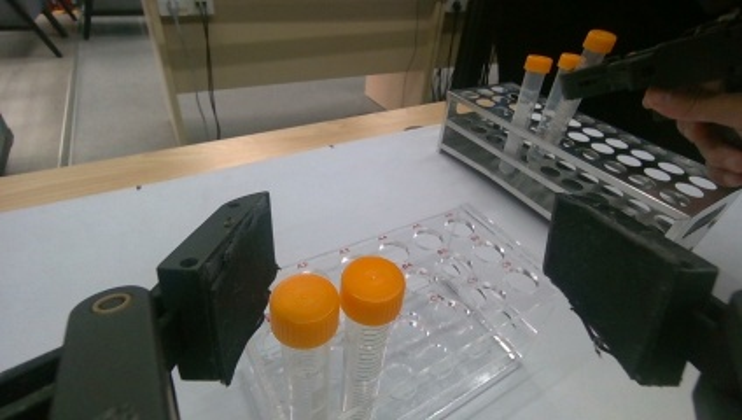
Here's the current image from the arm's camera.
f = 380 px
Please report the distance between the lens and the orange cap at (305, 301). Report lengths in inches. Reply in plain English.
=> The distance between the lens and the orange cap at (305, 301) is 4.4 inches.
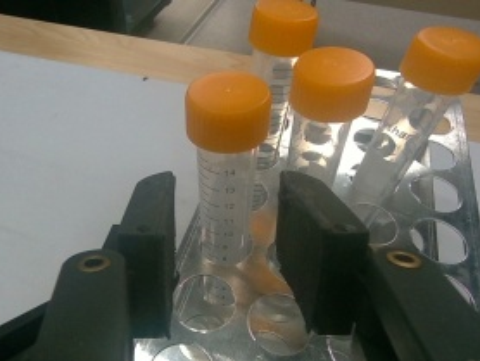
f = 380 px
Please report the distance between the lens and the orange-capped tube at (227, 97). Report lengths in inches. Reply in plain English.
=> The distance between the lens and the orange-capped tube at (227, 97) is 3.4 inches.
